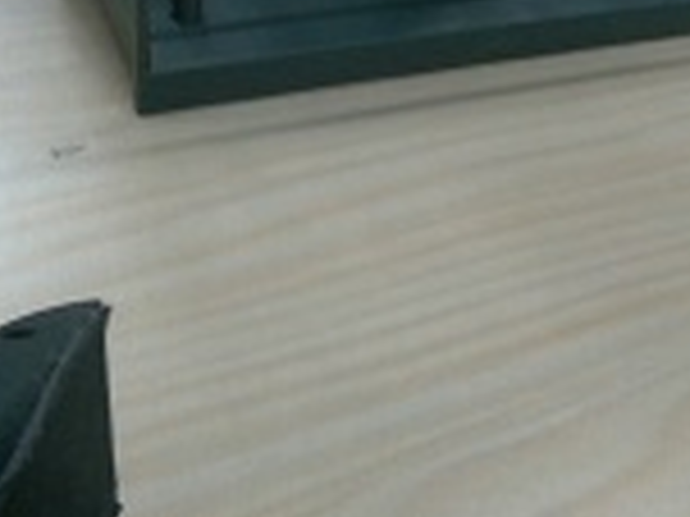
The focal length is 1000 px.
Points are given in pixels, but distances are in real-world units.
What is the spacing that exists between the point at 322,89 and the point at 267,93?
0.018 metres

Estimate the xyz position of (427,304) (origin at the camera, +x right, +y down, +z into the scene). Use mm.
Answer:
(19, 11, 226)

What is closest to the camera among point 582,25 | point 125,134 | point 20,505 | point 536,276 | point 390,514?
point 20,505

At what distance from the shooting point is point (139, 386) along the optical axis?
0.196 m

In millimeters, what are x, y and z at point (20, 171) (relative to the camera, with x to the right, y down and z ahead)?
(-80, -21, 245)

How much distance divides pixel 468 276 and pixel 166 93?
98 mm

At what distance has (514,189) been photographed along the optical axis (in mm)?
265

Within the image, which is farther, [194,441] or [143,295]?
[143,295]

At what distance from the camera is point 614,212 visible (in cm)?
26.3

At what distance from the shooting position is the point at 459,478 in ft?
0.616

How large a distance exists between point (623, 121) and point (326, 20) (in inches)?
3.70

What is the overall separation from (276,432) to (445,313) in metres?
0.053

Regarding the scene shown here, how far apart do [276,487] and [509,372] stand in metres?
0.059

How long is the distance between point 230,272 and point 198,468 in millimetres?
56

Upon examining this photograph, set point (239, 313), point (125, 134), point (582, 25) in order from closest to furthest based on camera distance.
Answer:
point (239, 313)
point (125, 134)
point (582, 25)

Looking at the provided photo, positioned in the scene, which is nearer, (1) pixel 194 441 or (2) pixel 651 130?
(1) pixel 194 441

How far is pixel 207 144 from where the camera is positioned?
263mm

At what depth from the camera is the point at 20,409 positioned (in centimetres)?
7.8

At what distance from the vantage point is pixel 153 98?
0.881ft

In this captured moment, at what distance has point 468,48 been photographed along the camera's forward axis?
1.019ft

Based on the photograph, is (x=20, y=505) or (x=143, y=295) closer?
(x=20, y=505)

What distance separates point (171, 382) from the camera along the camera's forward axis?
7.77 inches

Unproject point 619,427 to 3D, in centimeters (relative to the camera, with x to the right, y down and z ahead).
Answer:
(5.6, 3.5, 20.3)
